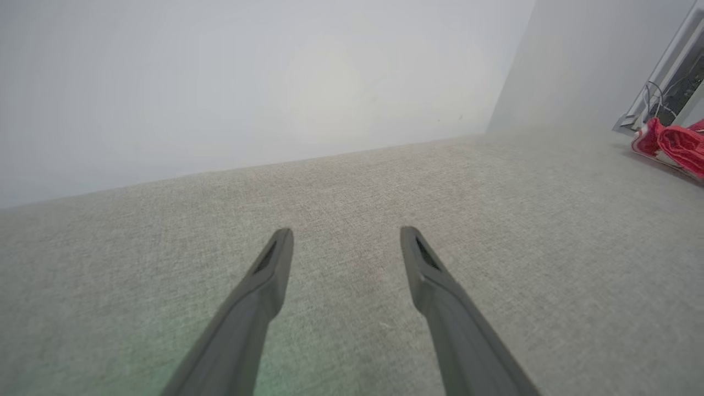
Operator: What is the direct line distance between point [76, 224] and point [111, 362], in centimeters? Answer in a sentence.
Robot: In the real scene, point [76, 224] and point [111, 362] are separated by 11.9 cm, point to point.
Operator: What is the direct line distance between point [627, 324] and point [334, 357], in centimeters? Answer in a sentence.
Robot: In the real scene, point [627, 324] and point [334, 357] are separated by 14.4 cm, point to point.
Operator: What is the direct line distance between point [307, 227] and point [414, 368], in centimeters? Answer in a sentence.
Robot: In the real scene, point [307, 227] and point [414, 368] are separated by 9.5 cm, point to point.
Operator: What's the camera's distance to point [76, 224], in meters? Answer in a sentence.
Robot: Relative to the camera, point [76, 224] sits at a depth of 0.176 m.
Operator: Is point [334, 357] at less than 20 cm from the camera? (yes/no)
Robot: yes
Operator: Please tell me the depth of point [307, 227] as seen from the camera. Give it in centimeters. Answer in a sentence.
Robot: Along the camera's viewing axis, point [307, 227] is 17.1 cm out.
